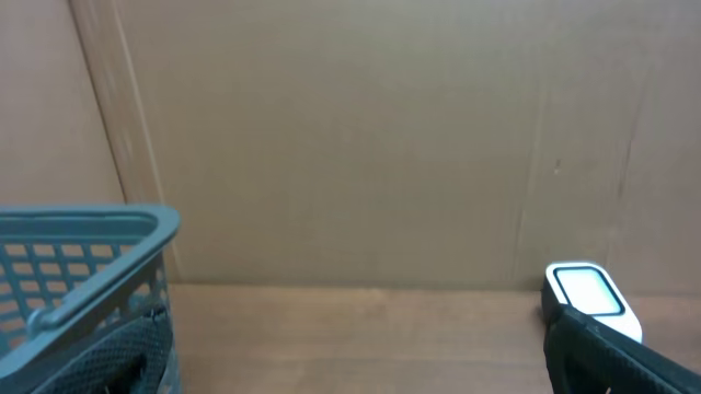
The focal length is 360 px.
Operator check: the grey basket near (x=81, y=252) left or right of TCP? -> left
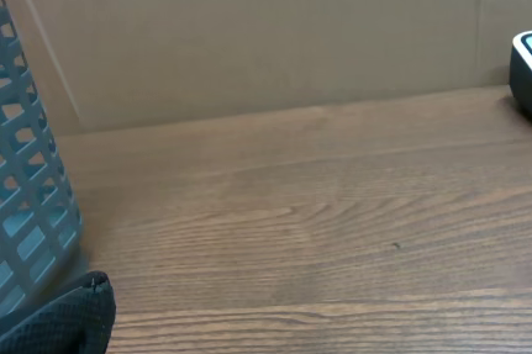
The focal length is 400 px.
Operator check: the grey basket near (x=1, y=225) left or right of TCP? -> left
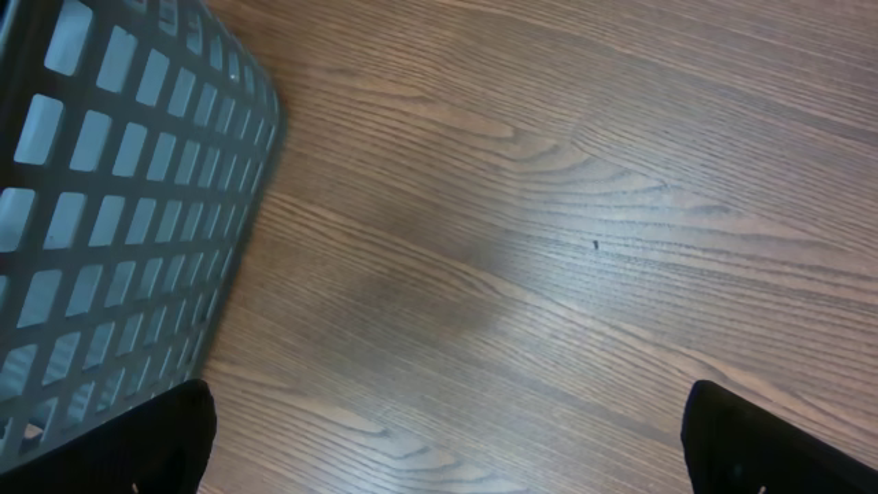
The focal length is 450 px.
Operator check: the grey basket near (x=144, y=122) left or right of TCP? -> left
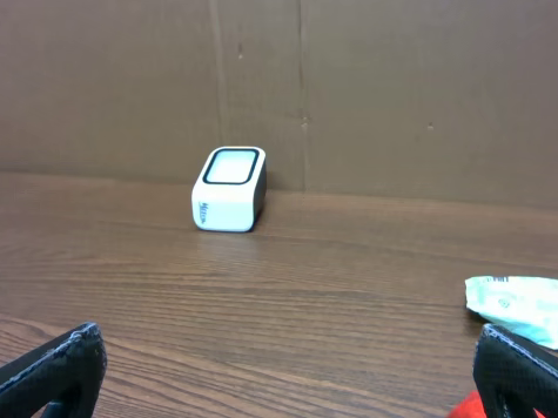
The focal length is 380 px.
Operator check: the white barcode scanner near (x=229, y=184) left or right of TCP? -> left
